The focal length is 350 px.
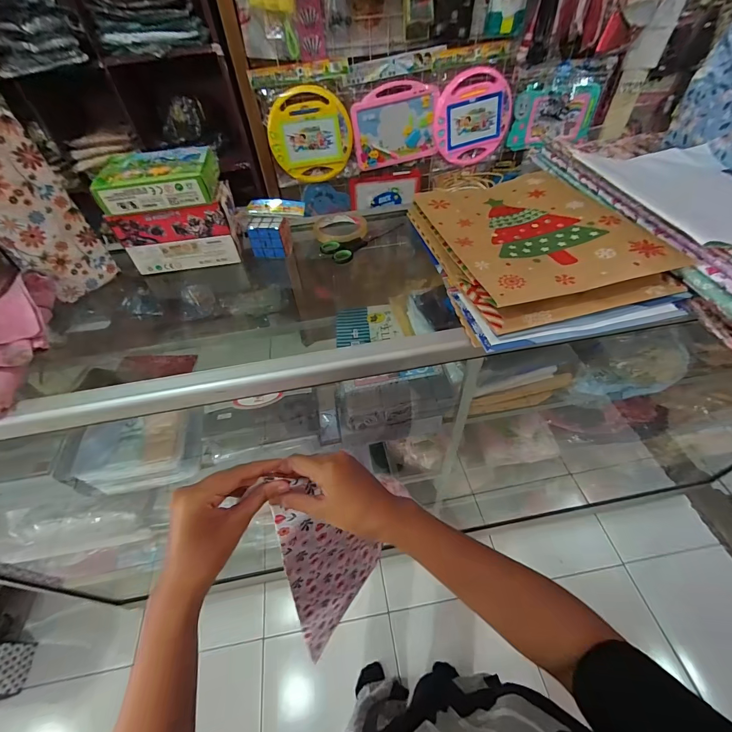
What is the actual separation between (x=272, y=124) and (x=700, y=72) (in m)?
1.096

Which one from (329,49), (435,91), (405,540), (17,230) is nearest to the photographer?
(405,540)

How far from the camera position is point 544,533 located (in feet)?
3.993

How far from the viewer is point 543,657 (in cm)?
29.4

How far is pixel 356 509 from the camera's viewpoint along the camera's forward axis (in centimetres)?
32.0

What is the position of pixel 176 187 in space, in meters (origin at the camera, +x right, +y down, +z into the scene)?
(-0.258, -0.243, 0.475)

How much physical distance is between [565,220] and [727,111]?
1.157 ft

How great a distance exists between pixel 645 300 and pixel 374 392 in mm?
373

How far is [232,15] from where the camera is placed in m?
0.976

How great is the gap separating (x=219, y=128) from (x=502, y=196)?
1191 mm

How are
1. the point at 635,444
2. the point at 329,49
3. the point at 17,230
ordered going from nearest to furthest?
the point at 17,230
the point at 635,444
the point at 329,49

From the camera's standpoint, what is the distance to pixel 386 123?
3.939 ft

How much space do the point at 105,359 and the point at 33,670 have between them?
1178mm

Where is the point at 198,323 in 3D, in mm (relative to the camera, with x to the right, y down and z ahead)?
(-869, -220, 1806)

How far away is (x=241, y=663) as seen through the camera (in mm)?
1009

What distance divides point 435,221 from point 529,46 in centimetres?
99.6

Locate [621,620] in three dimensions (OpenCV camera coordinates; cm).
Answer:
(81.0, 80.7, 110.7)

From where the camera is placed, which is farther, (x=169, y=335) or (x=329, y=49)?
(x=169, y=335)

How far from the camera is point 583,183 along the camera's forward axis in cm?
58.1

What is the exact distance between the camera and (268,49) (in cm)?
101.5

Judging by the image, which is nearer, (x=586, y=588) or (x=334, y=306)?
(x=586, y=588)

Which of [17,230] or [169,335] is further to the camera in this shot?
[169,335]

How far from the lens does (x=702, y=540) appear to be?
3.976 feet
